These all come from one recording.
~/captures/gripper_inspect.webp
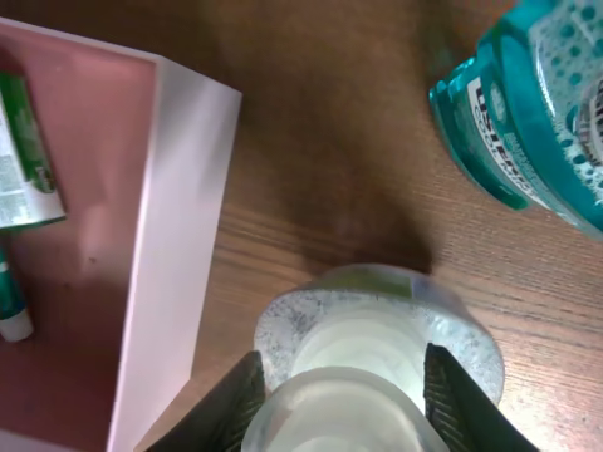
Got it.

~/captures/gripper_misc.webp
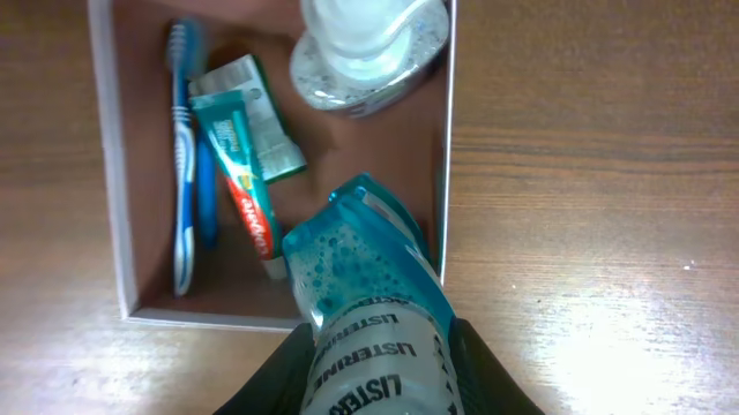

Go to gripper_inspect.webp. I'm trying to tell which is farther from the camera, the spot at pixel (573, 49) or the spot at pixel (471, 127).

The spot at pixel (471, 127)

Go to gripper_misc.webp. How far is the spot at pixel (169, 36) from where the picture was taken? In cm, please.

Approximately 25.3 centimeters

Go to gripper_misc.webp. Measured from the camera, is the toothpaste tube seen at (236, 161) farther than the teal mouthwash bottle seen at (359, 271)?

Yes

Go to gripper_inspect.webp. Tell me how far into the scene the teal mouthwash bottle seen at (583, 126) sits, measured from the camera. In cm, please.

Approximately 8.3 centimeters

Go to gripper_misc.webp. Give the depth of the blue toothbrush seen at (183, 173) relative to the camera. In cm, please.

Approximately 25.5 centimeters

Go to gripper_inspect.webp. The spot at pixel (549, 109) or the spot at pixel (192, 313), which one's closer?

The spot at pixel (549, 109)

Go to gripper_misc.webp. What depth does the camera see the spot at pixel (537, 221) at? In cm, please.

Approximately 29.1 centimeters

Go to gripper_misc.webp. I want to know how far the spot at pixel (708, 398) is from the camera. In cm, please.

Approximately 30.5 centimeters

